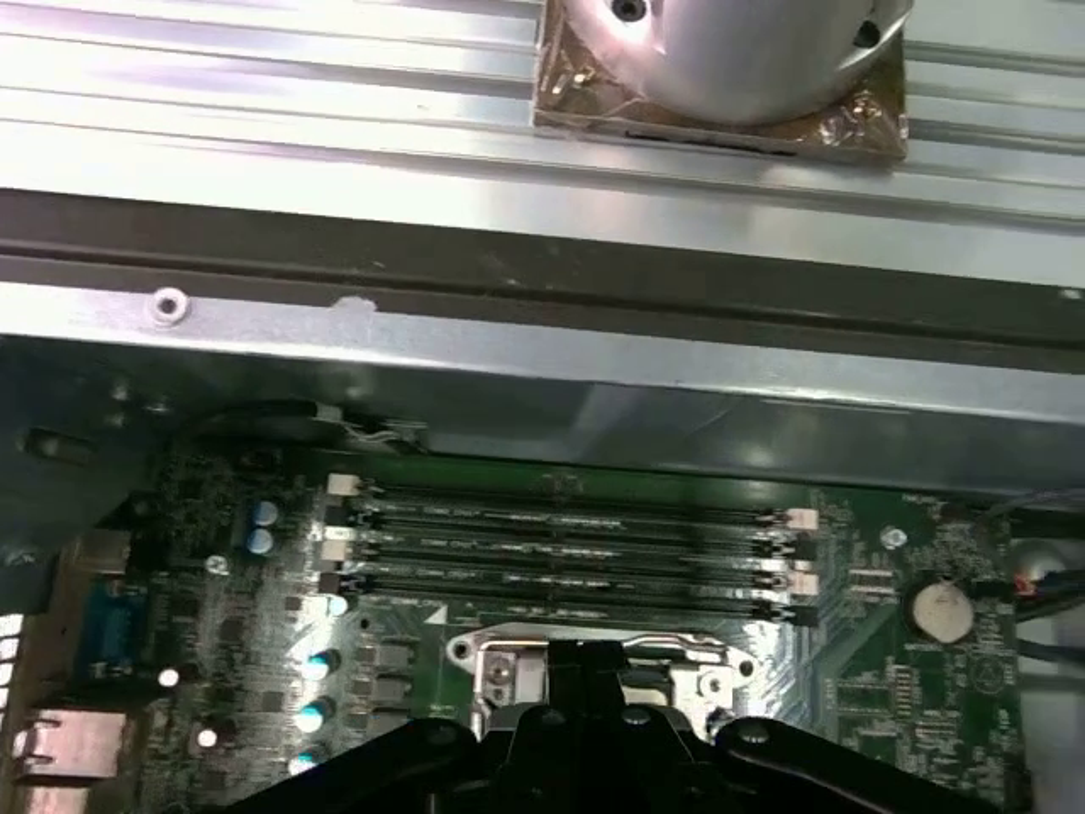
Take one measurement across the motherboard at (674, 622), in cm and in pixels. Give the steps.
Actual size: about 30.5 cm
Endpoints: (81, 628), (1012, 620)
Apparent size = sqrt((1012 - 81)^2 + (628 - 620)^2) = 931 px
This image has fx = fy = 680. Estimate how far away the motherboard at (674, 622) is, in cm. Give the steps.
Distance = focal length * actual size / apparent size = 680 * 30.5 / 931 = 22.3 cm
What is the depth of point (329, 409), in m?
0.186
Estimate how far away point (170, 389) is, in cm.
16.5
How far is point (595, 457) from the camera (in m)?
0.215
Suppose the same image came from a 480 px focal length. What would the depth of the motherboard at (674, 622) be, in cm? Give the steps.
Distance = focal length * actual size / apparent size = 480 * 30.5 / 931 = 15.7 cm
